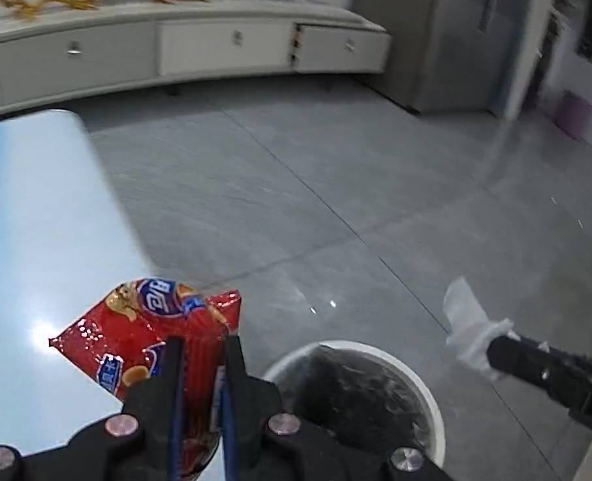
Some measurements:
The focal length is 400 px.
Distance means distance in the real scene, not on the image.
how far apart the spot at (177, 29) and the spot at (519, 269) Answer: 1.43 meters
Judge whether the spot at (245, 170) lies more than 2 meters away from the camera. Yes or no? Answer: no
Tell which is farther away: the spot at (519, 269) or the spot at (162, 264). Answer: the spot at (519, 269)
Guess how far the spot at (329, 469) is from the lens. Answer: 0.07 meters
